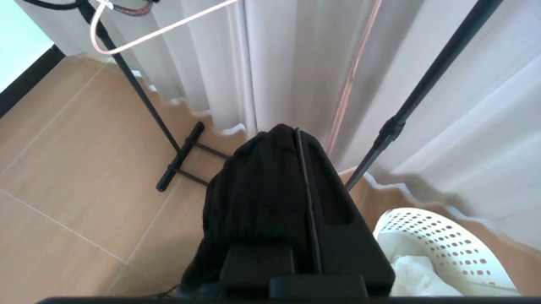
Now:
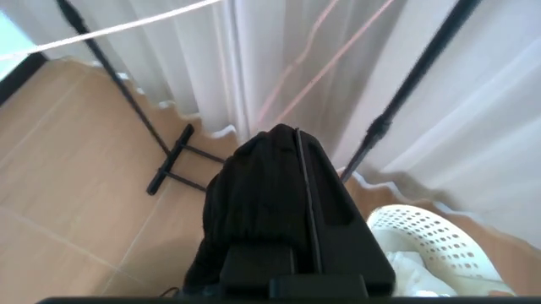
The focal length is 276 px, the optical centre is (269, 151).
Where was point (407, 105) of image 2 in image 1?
[420, 106]
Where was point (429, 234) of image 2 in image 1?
[440, 239]
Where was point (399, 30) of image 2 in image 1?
[415, 30]
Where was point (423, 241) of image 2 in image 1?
[433, 245]
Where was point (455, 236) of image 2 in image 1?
[467, 241]
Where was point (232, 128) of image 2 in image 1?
[242, 126]
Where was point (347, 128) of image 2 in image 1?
[358, 129]
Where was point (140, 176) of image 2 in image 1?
[151, 172]
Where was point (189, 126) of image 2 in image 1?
[200, 123]
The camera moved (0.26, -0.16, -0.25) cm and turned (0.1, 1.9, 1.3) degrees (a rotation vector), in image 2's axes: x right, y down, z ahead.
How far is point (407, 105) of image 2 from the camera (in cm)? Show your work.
Match in image 1: (420, 106)
Lens distortion: small
Corrected for the turn = (420, 106) rotated by (-0.1, -1.9, -1.3) degrees = (407, 104)
Parallax in y = 104 - 105 = -1 px, too small to triangulate
Depth ≈ 80.5 cm
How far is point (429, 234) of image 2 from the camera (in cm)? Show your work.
Match in image 1: (440, 239)
Lens distortion: small
Corrected for the turn = (440, 239) rotated by (-0.1, -1.9, -1.3) degrees = (430, 234)
Parallax in x = 430 - 429 = 1 px, too small to triangulate
Depth ≈ 104.6 cm
